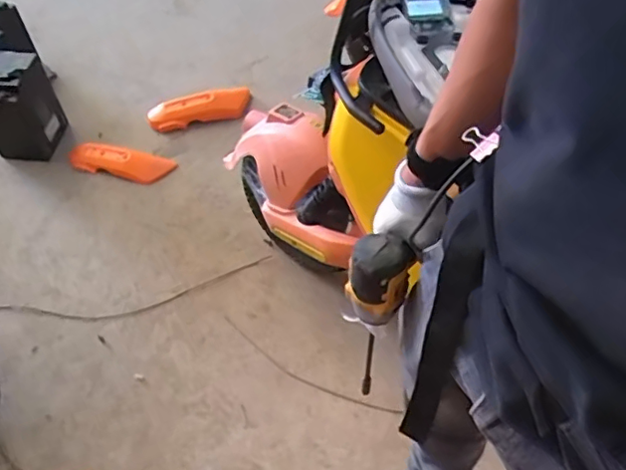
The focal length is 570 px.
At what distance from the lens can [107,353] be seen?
139.2 centimetres

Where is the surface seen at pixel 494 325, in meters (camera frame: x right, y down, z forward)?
(0.130, 0.065, 0.415)

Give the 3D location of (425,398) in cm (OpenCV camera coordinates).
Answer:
(11.8, 17.3, 60.4)

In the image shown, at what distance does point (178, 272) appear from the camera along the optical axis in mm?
1510

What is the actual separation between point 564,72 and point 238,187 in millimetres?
1465

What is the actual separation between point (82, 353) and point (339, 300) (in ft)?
2.19

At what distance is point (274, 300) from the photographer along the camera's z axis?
1448 millimetres

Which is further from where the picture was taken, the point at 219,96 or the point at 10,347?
the point at 219,96

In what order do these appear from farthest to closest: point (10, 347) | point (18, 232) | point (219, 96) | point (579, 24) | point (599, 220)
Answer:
point (219, 96) → point (18, 232) → point (10, 347) → point (599, 220) → point (579, 24)

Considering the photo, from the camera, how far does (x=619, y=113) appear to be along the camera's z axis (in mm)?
227

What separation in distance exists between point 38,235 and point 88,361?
1.493ft

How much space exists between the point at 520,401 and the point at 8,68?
174.6 cm

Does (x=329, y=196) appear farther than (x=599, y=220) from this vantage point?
Yes

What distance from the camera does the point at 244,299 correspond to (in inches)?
56.62

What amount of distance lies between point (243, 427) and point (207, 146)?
3.051ft

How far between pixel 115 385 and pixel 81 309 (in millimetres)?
238

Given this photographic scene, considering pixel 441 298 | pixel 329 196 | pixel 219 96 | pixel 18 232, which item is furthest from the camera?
pixel 219 96

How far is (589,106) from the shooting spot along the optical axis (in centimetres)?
23.9

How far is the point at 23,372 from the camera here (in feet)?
4.38

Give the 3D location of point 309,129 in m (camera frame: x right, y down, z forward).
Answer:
(-0.010, -0.229, 1.240)

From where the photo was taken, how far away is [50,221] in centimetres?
166.0

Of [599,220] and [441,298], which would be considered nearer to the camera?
[599,220]

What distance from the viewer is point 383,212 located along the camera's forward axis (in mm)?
652
